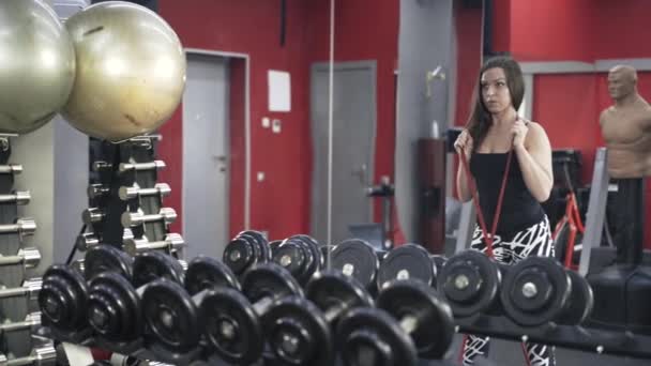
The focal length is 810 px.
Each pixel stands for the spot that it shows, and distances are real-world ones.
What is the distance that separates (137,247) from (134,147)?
33 cm

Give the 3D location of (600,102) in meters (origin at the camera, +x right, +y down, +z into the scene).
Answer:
(1.90, -0.56, 5.59)

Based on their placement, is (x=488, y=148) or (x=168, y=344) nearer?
(x=168, y=344)

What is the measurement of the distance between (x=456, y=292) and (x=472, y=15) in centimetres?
238

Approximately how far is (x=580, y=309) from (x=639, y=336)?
5.5 inches

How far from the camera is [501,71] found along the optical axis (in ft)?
7.15

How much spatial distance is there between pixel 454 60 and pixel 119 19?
2.58 m

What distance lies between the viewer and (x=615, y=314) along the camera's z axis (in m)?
3.43

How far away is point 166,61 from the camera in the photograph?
6.51ft

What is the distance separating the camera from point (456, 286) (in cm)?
193

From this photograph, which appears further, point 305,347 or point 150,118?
point 150,118

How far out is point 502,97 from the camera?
2.20 meters

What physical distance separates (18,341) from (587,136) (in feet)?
14.3

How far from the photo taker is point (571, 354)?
3.30m

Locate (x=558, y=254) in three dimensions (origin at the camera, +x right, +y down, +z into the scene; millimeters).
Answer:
(1270, 388, 4410)

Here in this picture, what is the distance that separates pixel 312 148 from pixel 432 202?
1.98m

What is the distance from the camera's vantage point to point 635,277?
345cm

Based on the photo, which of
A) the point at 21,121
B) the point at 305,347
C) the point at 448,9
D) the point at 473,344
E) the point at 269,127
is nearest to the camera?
the point at 305,347

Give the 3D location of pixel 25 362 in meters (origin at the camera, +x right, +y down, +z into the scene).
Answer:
(-0.87, 0.52, 2.34)

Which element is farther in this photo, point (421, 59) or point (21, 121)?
point (421, 59)

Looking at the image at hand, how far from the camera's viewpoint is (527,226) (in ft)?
7.07

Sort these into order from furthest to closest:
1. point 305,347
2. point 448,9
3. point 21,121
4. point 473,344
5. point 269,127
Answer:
point 269,127 → point 448,9 → point 473,344 → point 21,121 → point 305,347

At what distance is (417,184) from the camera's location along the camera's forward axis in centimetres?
392
